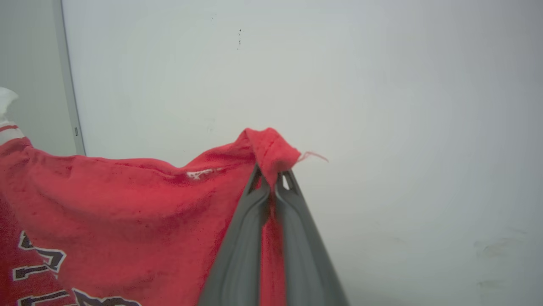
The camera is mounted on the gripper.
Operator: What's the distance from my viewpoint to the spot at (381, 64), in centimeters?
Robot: 42.3
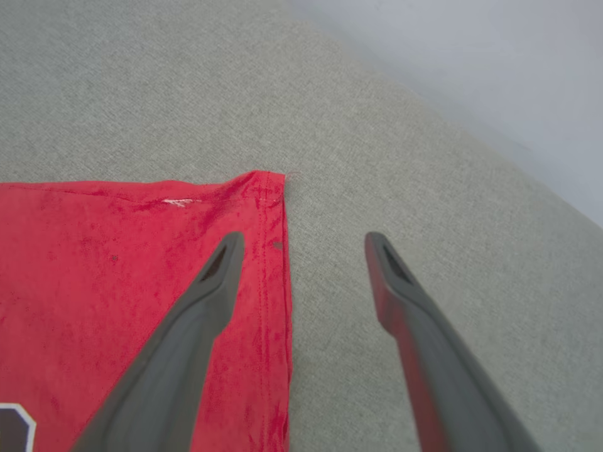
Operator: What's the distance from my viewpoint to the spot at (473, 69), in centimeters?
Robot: 41.6
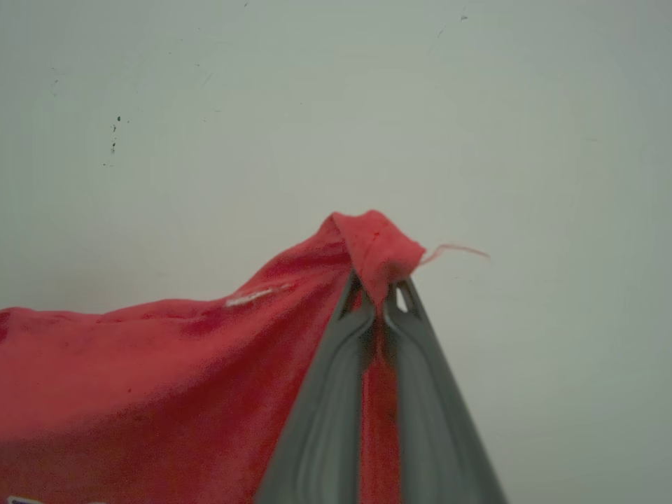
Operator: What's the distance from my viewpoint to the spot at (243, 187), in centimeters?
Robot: 31.3
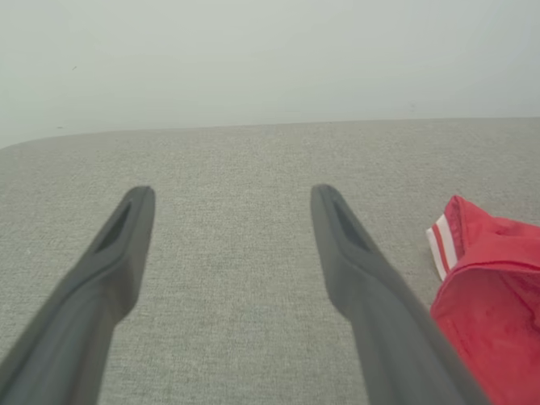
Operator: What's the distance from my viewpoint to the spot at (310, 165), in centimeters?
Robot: 39.4
